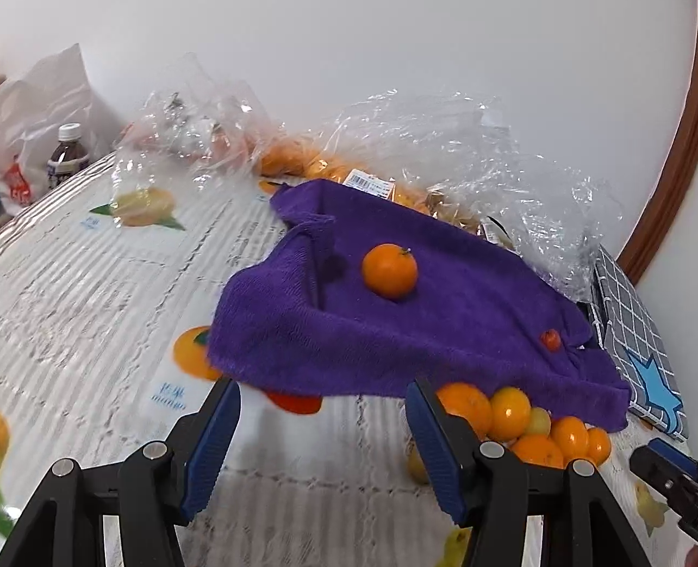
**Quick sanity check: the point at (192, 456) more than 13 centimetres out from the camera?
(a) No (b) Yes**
(a)

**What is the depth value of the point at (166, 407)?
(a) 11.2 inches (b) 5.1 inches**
(b)

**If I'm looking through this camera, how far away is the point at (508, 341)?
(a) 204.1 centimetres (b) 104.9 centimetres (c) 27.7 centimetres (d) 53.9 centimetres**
(c)

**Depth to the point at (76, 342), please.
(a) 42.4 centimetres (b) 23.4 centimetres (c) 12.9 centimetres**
(c)

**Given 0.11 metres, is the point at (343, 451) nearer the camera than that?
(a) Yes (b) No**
(b)

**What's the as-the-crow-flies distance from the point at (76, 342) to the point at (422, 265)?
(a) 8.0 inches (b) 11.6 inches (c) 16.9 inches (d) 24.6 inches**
(b)

